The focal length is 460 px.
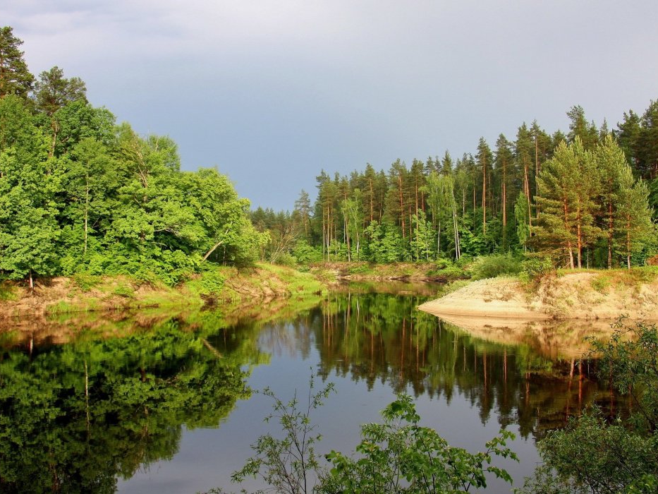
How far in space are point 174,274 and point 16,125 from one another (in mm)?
18984

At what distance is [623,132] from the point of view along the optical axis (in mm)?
75215

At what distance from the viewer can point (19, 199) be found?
36.2 metres

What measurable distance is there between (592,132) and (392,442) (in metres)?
78.4

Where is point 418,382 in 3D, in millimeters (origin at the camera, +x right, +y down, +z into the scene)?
(4235, 6396, 21951)

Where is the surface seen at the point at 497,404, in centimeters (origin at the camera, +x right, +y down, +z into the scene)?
(670, 627, 1845)

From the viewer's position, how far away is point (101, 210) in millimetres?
43819

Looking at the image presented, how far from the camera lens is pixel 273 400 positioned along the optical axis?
19061mm

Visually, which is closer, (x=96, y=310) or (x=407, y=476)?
(x=407, y=476)

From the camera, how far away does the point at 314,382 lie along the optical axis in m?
22.0

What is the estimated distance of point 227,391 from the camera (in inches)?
789

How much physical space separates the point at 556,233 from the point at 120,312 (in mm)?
39685

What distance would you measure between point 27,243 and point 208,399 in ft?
84.9

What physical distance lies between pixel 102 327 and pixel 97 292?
9222 mm

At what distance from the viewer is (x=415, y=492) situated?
19.2 ft

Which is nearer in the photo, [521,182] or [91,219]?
[91,219]

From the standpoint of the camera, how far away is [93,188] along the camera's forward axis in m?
43.5

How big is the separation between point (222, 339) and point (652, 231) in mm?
38532

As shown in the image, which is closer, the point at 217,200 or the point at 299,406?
the point at 299,406

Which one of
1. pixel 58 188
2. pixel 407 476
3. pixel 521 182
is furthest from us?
pixel 521 182

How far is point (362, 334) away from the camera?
1365 inches

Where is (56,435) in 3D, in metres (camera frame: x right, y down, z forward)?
(-8.44, 5.85, 14.30)

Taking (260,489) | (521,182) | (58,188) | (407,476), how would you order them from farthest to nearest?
(521,182) → (58,188) → (260,489) → (407,476)
